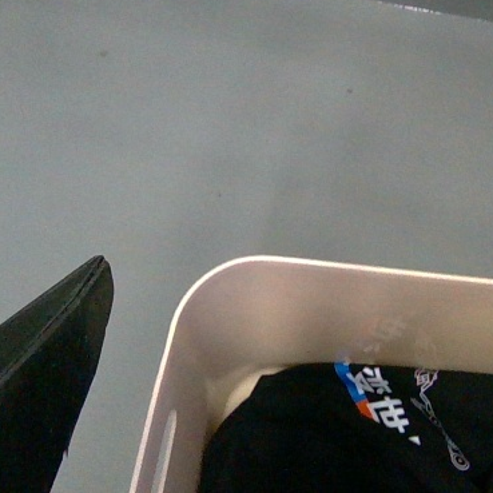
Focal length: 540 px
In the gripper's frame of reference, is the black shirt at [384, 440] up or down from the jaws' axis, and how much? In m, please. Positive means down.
0.339
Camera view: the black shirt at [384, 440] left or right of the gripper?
right
